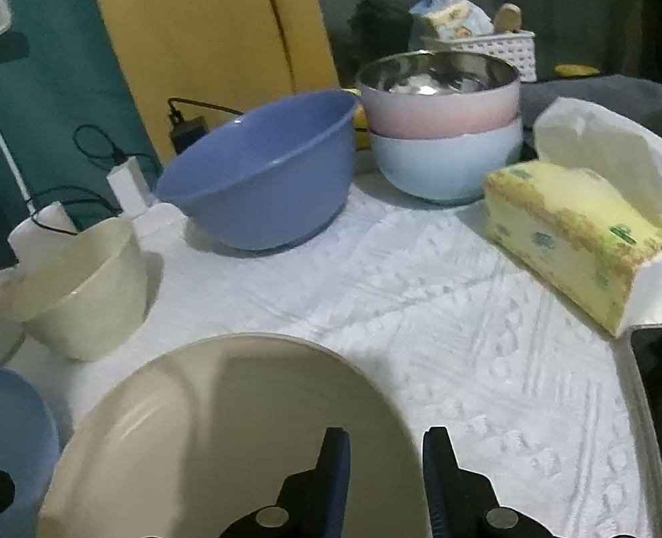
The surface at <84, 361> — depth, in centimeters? ~27.9 cm
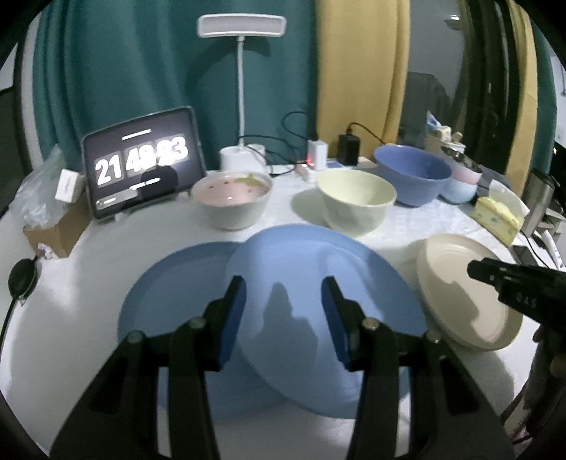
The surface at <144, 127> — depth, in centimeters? ~33.0 cm
